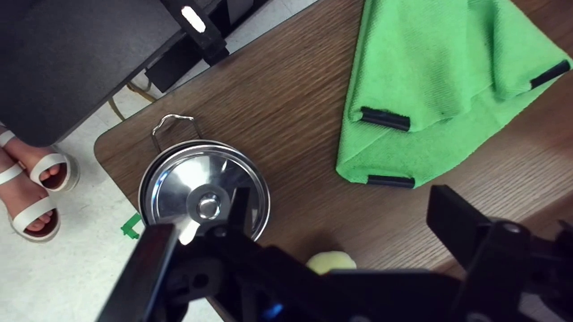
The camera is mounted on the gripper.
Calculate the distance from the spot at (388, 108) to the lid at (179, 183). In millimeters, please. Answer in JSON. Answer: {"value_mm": 187}
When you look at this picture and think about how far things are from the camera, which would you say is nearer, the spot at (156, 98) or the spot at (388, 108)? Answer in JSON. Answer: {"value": "spot at (388, 108)"}
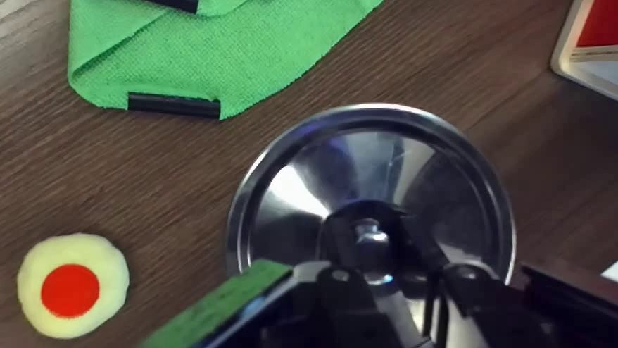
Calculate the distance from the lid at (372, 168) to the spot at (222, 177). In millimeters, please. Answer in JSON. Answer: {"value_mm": 139}
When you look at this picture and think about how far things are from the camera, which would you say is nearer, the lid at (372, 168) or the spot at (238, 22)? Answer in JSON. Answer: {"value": "lid at (372, 168)"}
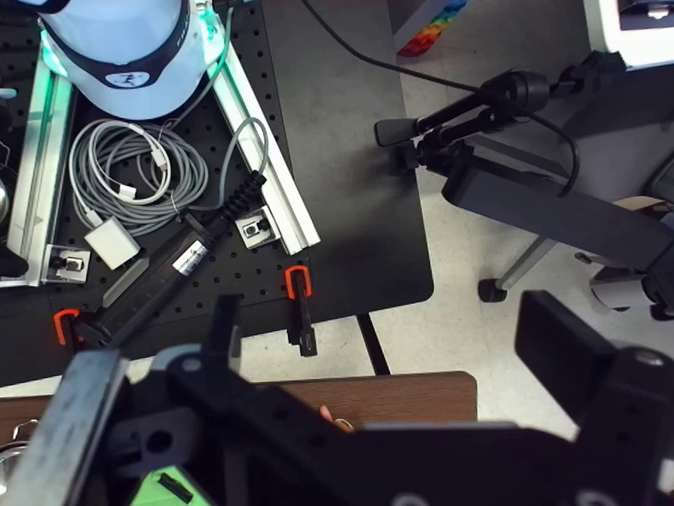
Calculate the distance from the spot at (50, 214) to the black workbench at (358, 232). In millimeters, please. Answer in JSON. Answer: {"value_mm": 354}
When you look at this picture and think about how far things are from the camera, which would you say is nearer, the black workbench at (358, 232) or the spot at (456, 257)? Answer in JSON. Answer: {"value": "black workbench at (358, 232)"}
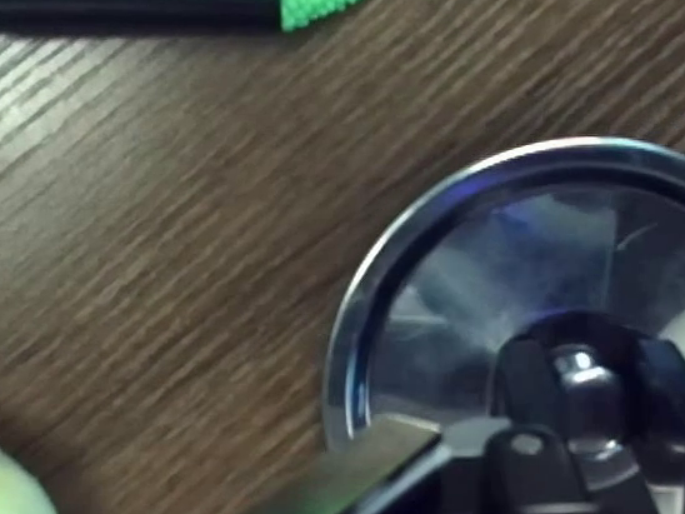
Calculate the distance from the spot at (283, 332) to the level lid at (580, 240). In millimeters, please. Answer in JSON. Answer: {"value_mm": 60}
